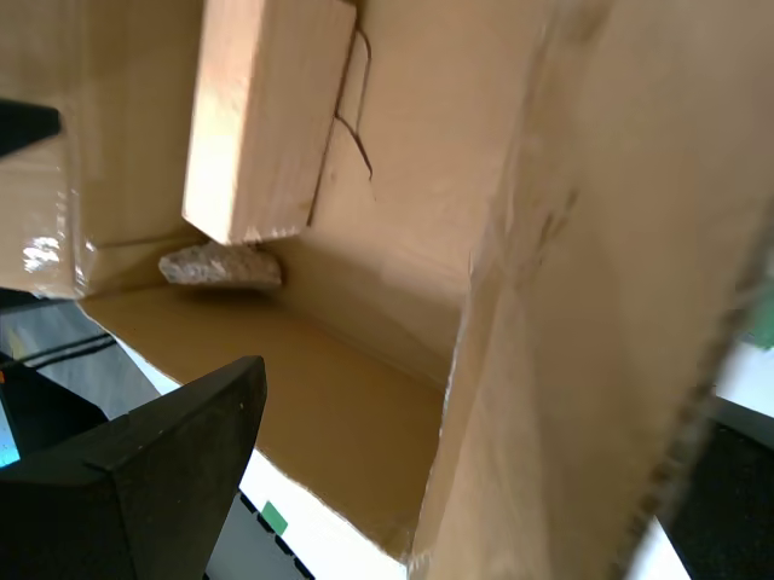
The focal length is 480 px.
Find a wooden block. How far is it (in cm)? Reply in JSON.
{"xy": [272, 59], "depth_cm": 20.6}
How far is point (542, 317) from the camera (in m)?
0.070
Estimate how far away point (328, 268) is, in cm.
28.0
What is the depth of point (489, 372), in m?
0.093
